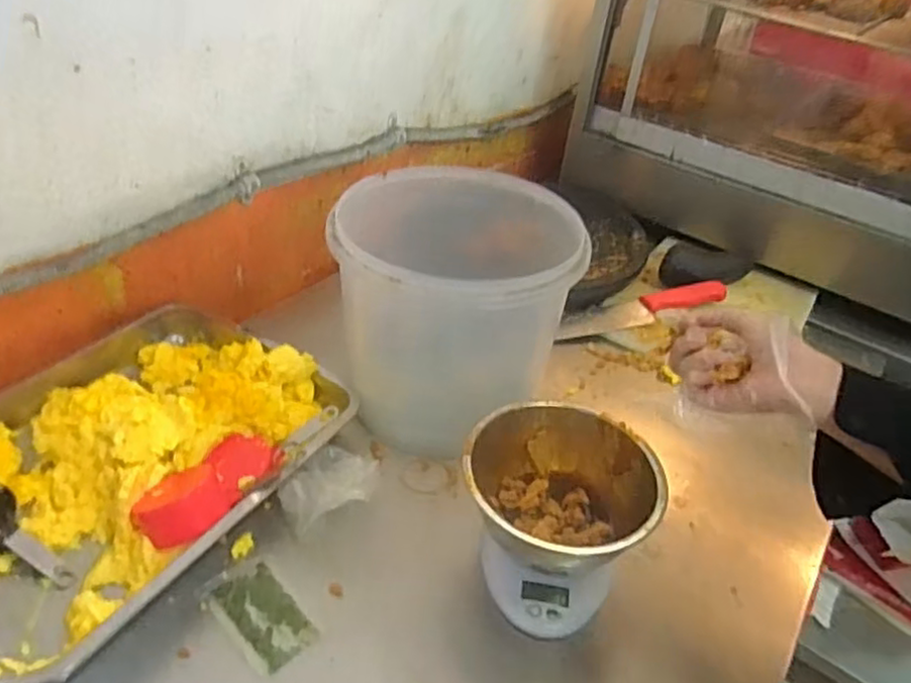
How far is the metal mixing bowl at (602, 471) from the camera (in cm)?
63.3
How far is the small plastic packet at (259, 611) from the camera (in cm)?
58.4
